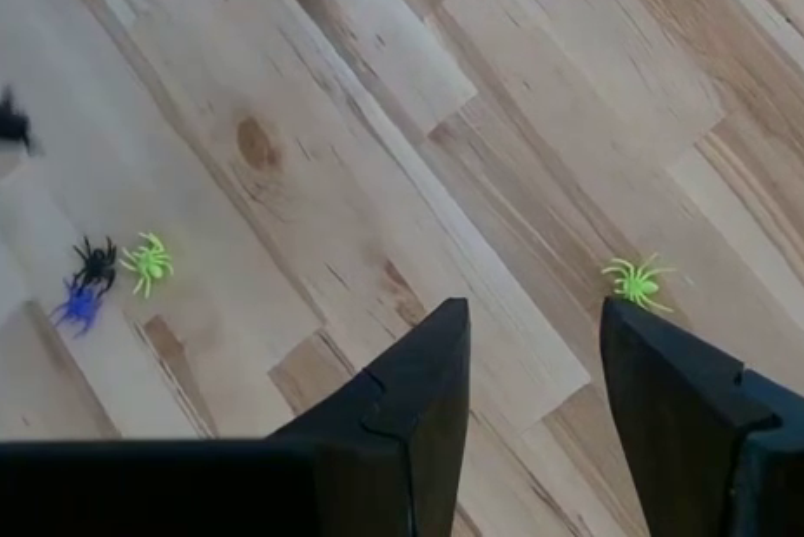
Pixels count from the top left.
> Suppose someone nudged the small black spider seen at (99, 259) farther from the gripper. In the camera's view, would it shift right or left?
left
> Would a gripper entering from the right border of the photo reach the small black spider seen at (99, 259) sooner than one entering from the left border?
no
